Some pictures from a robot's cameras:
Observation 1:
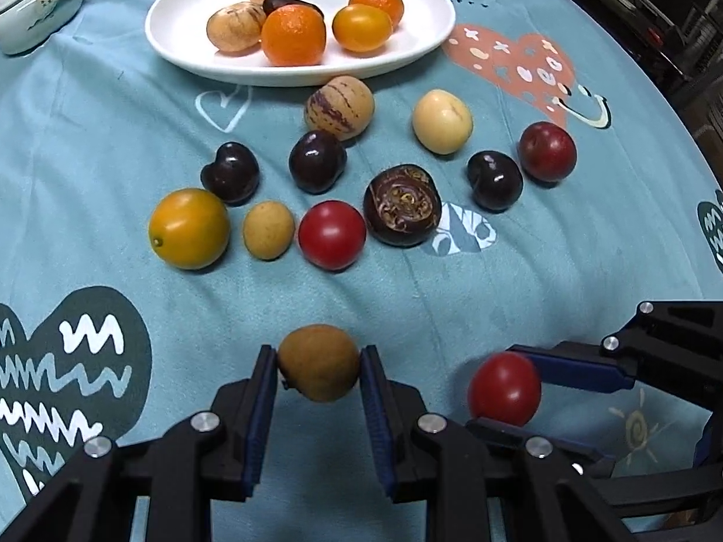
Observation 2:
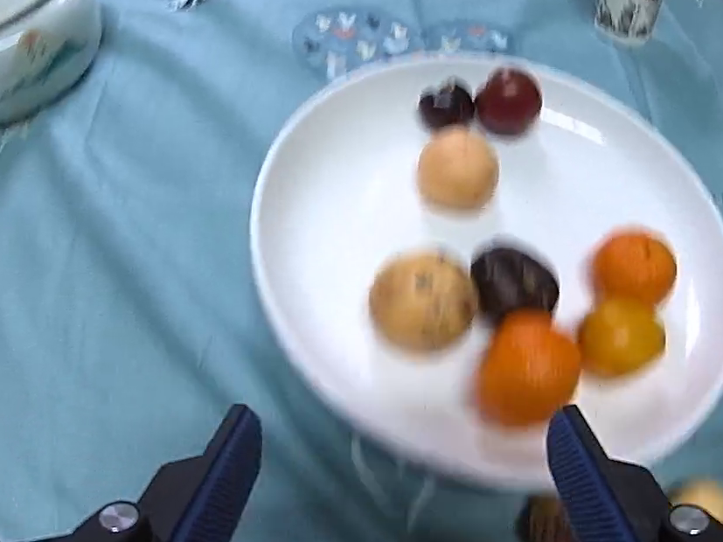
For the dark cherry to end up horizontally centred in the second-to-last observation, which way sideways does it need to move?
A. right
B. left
A.
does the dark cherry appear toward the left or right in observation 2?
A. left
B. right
B.
